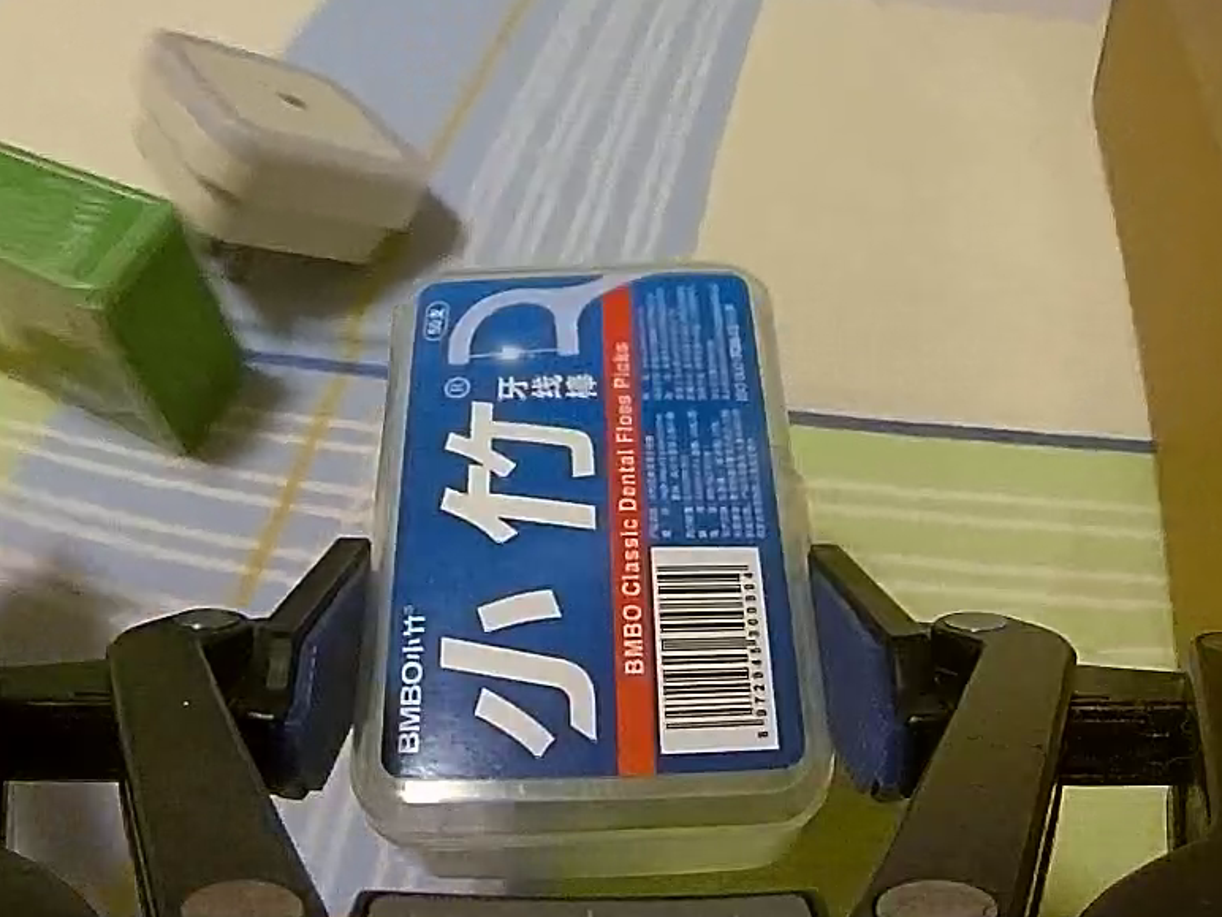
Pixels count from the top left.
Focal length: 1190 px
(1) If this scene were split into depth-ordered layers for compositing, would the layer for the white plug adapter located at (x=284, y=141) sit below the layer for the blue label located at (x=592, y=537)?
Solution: yes
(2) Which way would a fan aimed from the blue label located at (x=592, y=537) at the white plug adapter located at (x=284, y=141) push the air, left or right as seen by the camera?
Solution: left
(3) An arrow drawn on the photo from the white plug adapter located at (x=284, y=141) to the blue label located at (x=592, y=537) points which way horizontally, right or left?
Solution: right
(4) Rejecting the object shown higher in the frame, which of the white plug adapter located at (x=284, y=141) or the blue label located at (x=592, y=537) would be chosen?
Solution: the blue label
